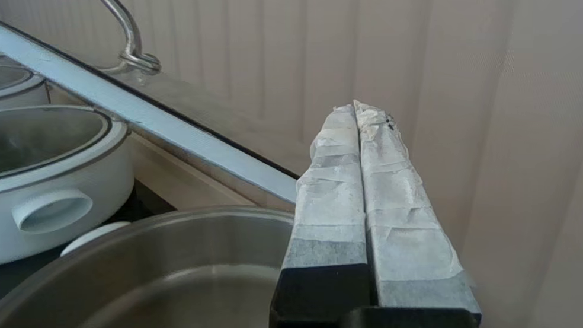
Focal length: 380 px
For a two-finger grasp, how wide is the handle seen at (59, 207) in mm? Leave out the unit.
47
Let me know the depth of the handle seen at (59, 207). (Unit: mm) Leave out the unit.
474
Estimate the distance that separates the lid seen at (6, 142) and the pot seen at (41, 177). (Unit: mm) Leave out the unit.
277
